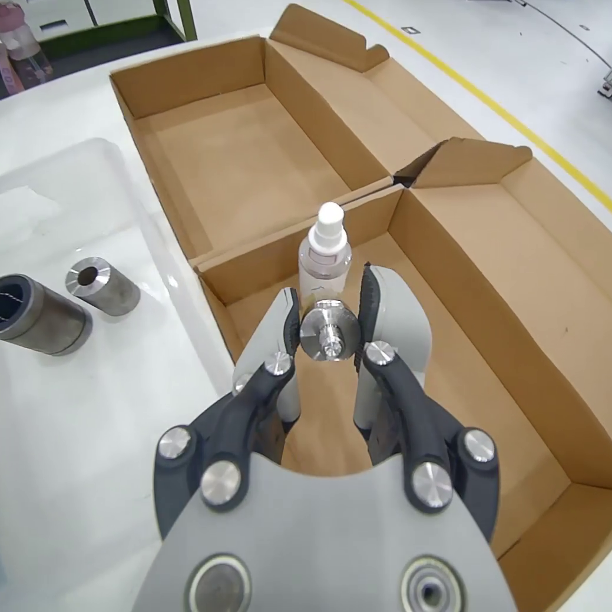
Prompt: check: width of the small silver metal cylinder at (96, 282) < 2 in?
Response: Yes

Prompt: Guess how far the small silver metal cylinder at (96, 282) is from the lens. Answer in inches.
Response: Approx. 9.2 in

